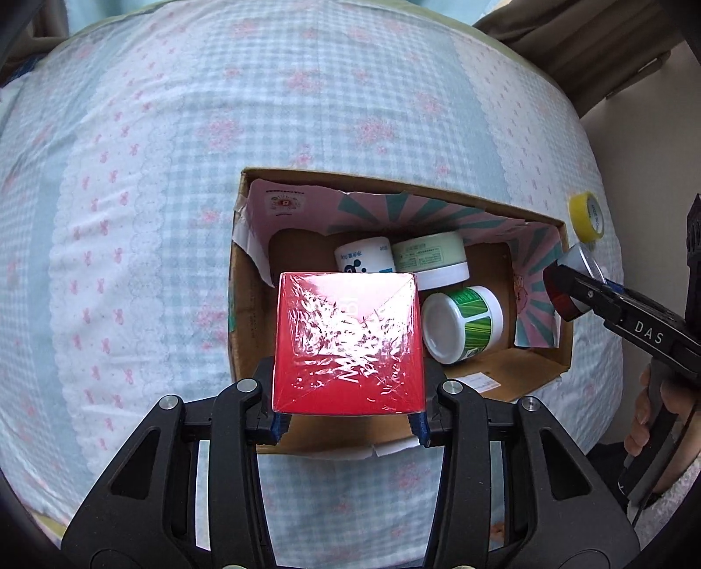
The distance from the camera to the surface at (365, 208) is 19 cm.
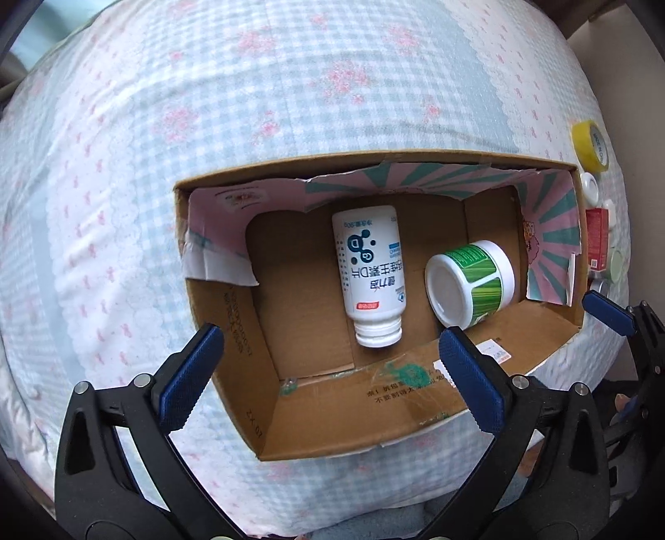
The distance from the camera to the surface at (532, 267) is 22 cm.
